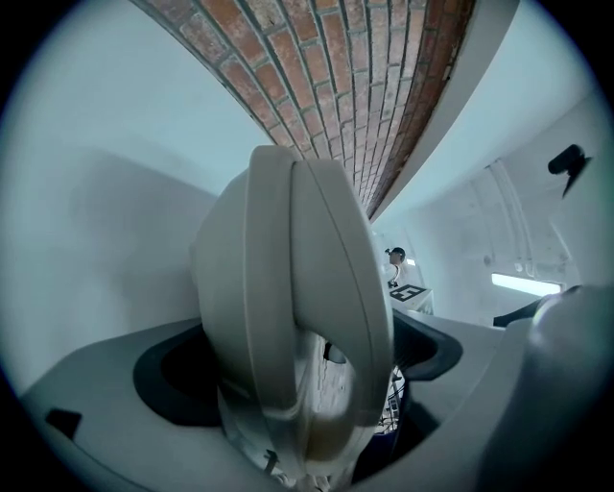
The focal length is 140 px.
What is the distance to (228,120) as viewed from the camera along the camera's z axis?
0.717ft

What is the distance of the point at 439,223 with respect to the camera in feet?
7.56

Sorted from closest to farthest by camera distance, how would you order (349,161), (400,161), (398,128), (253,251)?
(253,251) → (398,128) → (349,161) → (400,161)

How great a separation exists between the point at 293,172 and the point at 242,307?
0.07 m

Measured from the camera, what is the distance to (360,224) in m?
0.06

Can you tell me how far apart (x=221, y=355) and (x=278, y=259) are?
0.07 metres

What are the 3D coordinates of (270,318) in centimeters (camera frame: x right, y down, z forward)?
(-1.6, 3.1, 5.6)

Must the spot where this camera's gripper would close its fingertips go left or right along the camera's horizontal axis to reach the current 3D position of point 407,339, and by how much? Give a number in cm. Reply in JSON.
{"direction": "right", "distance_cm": 4.8}

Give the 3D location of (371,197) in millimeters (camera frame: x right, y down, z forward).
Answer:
(645, -485, 1402)

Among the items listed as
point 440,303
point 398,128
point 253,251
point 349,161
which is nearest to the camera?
point 253,251

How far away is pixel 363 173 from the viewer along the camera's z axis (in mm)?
861

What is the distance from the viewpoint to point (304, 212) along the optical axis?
0.07 meters

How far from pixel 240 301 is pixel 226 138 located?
1.030 feet

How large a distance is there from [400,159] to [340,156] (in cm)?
49.4

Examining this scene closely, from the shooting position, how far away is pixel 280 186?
0.216 feet

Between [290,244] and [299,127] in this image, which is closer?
[290,244]

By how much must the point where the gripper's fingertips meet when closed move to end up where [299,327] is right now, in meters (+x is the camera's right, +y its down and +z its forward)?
(-0.012, -0.015, -0.047)

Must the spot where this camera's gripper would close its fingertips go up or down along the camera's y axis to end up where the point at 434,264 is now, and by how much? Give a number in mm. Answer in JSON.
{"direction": "down", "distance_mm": 353}

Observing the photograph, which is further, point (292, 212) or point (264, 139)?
point (264, 139)

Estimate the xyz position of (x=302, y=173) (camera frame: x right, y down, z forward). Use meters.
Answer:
(-0.003, -0.036, 0.069)

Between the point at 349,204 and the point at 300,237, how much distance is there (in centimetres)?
2.7

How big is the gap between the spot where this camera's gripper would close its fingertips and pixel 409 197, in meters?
1.69

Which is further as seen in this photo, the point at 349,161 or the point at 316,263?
the point at 349,161

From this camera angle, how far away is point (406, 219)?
253.7 centimetres

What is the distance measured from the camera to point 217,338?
6.5cm

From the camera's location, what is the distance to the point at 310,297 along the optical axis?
6.0 centimetres

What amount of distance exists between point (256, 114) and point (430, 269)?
11.143ft
